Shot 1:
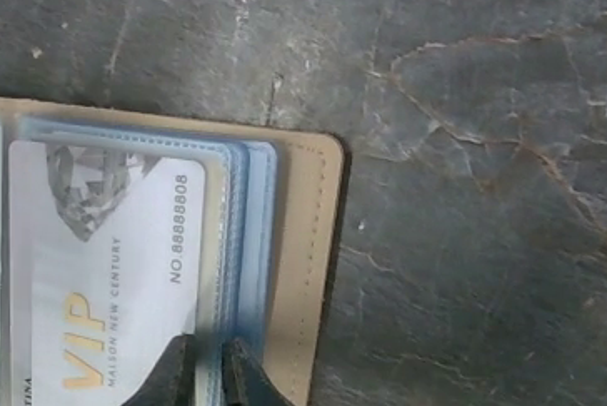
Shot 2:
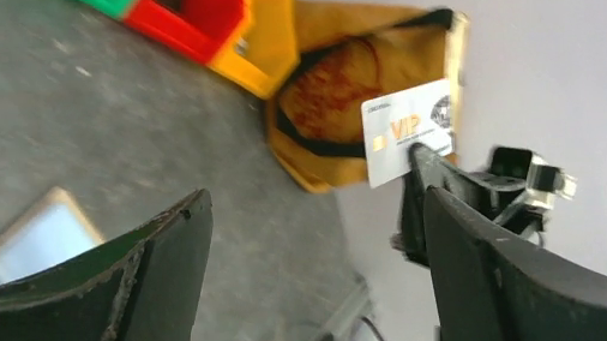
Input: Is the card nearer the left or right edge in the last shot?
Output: Right
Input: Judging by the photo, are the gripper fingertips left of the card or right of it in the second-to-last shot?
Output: Right
